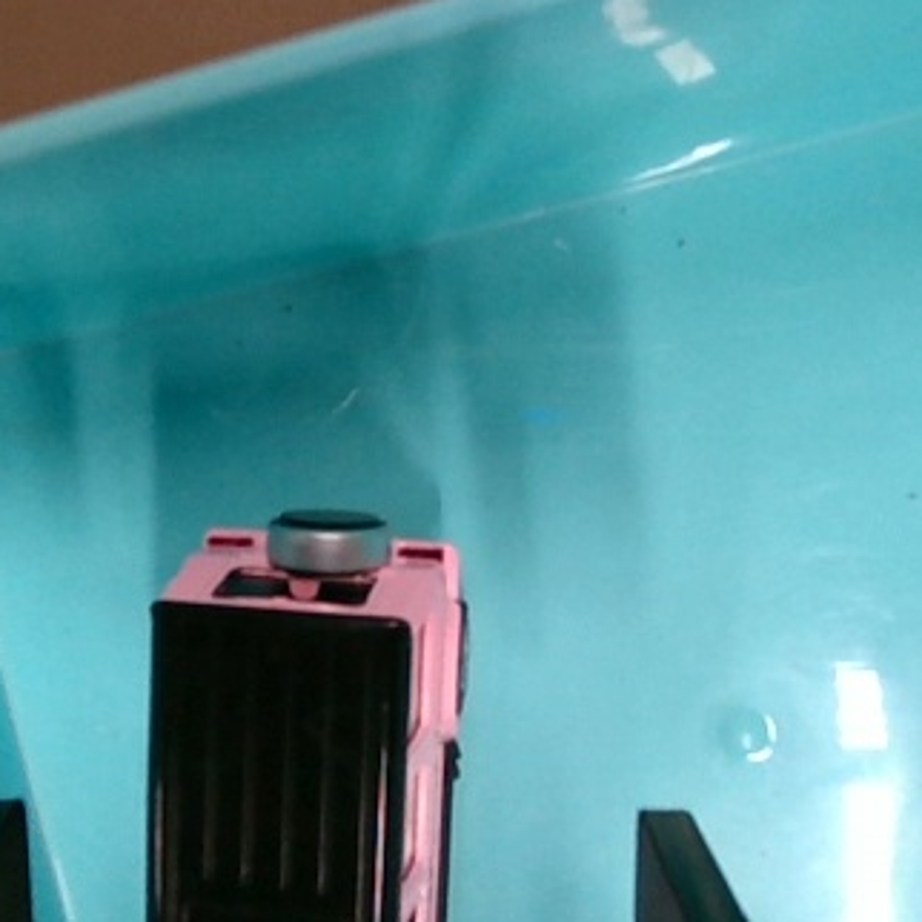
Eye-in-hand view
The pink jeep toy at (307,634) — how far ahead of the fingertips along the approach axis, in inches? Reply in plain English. Along the gripper's pointing direction, the pink jeep toy at (307,634) lies ahead of the fingertips by 0.4 in.
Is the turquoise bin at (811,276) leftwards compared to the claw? no
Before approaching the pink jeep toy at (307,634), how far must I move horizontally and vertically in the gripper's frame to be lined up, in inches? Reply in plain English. The sideways and vertical offset from the gripper's axis to the pink jeep toy at (307,634) is 0.2 in to the left and 1.1 in up.
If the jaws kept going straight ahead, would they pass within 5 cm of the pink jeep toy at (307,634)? yes
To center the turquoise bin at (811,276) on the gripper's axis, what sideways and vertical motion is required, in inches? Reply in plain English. Aligning the claw with the turquoise bin at (811,276) in the gripper's frame takes 3.4 in to the right and 3.3 in up.
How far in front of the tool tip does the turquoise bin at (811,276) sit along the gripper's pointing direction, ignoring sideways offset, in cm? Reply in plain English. Counting only the direction the gripper points, the turquoise bin at (811,276) is ahead of the jaw tips by 5.6 cm.
